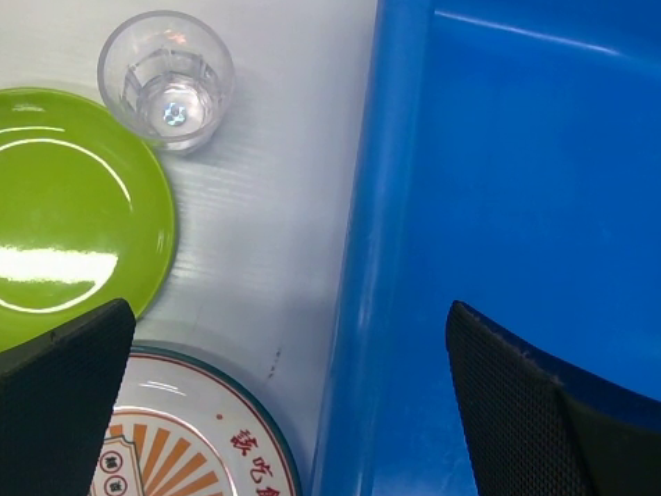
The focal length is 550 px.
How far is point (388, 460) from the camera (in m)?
0.337
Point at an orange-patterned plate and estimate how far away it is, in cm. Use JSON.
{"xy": [195, 495], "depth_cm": 31.6}
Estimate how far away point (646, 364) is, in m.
0.370
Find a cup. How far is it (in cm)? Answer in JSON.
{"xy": [164, 64], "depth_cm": 29.9}
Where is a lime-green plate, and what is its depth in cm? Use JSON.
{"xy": [28, 210], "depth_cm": 30.8}
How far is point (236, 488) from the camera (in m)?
0.318
